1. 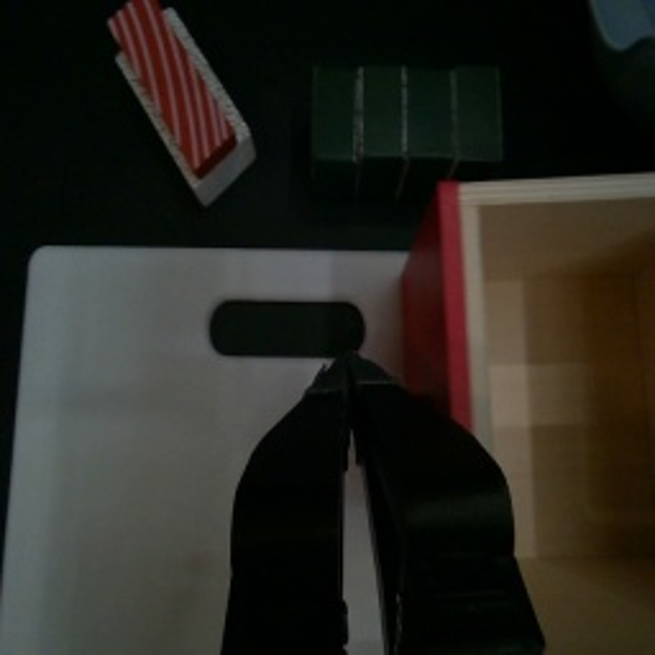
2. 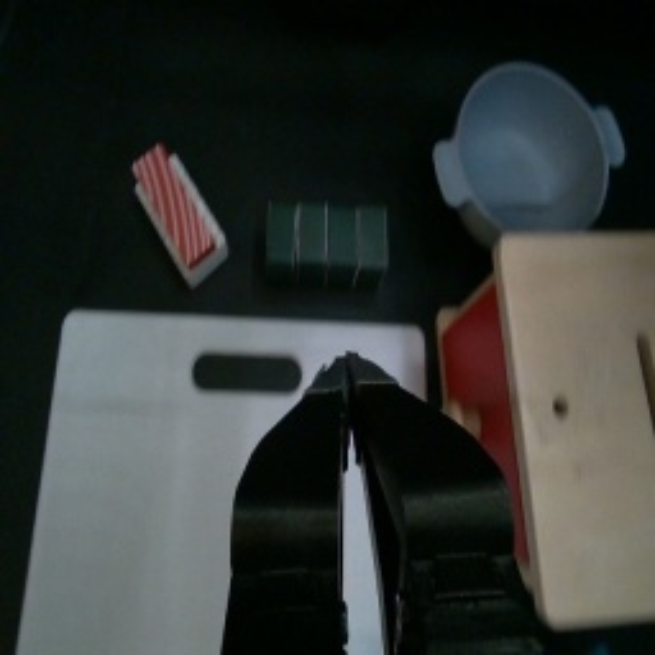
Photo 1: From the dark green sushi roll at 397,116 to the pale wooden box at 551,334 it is 11.9 cm.
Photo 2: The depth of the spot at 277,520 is 7.0 cm.
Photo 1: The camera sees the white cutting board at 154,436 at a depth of 21.7 cm.
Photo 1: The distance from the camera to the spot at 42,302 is 22.3 cm.
